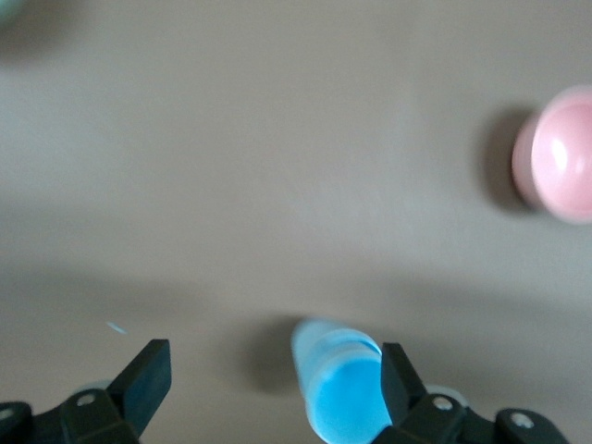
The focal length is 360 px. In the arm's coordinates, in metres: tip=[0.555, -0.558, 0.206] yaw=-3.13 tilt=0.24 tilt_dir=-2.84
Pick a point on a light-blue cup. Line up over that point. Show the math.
Light-blue cup: pixel (338, 356)
Where the gripper would land: (242, 284)
Gap right in the image ≈ 0.068 m
Gap up in the image ≈ -0.046 m
Image right, in the arm's axes = (cos(yaw), sin(yaw)) = (cos(-3.13), sin(-3.13)) = (-1.000, -0.012)
Image up, in the arm's axes = (-sin(yaw), cos(yaw)) = (0.012, -1.000)
Move = gap right × image right + gap up × image up = 0.068 × (-1.000, -0.012) + (-0.046) × (0.012, -1.000) = (-0.069, 0.045) m
New position = tip + move = (0.555, -0.558) + (-0.069, 0.045) = (0.486, -0.513) m
Distance to move = √((-0.069)² + 0.045²) = 0.082 m
Lined up before the move (within 0.02 m)? 0.082 ≥ 0.02, so no
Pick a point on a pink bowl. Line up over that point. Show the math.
Pink bowl: pixel (551, 157)
Where the gripper would land: (242, 284)
Gap right in the image ≈ 0.372 m
Gap up in the image ≈ 0.135 m
Image right, in the arm's axes = (cos(yaw), sin(yaw)) = (cos(-3.13), sin(-3.13)) = (-1.000, -0.012)
Image up, in the arm's axes = (-sin(yaw), cos(yaw)) = (0.012, -1.000)
Move = gap right × image right + gap up × image up = 0.372 × (-1.000, -0.012) + 0.135 × (0.012, -1.000) = (-0.370, -0.139) m
New position = tip + move = (0.555, -0.558) + (-0.370, -0.139) = (0.185, -0.697) m
Distance to move = √((-0.370)² + (-0.139)²) = 0.395 m
Lined up before the move (within 0.02 m)? 0.395 ≥ 0.02, so no
